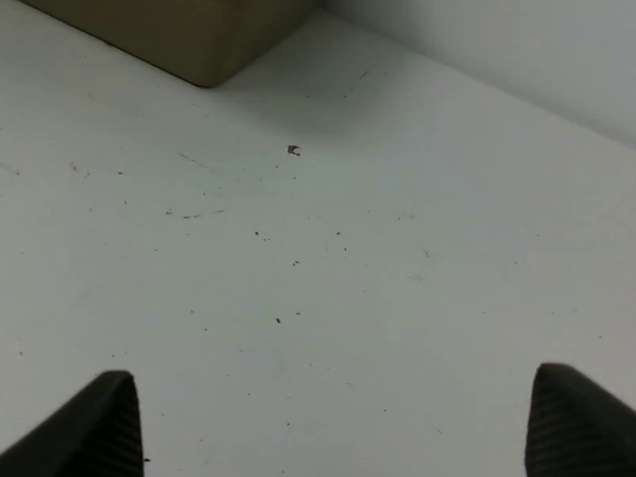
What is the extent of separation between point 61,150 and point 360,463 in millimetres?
217

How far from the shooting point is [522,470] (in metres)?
0.297

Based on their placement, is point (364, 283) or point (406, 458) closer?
point (406, 458)

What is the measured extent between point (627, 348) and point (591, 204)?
13.1cm

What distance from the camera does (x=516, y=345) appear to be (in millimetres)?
352

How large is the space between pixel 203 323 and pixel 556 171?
29.8 cm

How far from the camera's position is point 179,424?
0.268 metres

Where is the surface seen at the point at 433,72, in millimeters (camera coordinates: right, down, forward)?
(91, -130, 565)

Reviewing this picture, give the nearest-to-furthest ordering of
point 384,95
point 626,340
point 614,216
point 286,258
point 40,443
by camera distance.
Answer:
point 40,443
point 286,258
point 626,340
point 614,216
point 384,95

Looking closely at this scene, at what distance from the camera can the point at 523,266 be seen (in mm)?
404

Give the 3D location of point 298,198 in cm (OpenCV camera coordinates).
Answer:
(-1.1, -2.2, 39.2)

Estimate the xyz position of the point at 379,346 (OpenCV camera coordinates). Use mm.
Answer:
(28, 49, 326)

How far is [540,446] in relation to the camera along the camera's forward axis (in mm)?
114

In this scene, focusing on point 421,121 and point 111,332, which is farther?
point 421,121

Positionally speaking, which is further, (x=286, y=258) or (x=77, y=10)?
(x=77, y=10)

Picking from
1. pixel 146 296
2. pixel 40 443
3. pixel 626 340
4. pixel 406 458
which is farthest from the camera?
pixel 626 340

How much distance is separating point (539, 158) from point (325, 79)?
0.525ft

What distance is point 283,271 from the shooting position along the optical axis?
1.135 feet

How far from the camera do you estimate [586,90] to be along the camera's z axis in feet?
1.842

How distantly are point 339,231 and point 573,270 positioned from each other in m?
0.141

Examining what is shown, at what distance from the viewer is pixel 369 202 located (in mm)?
409

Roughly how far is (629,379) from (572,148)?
0.732 feet

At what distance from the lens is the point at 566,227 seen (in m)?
0.447
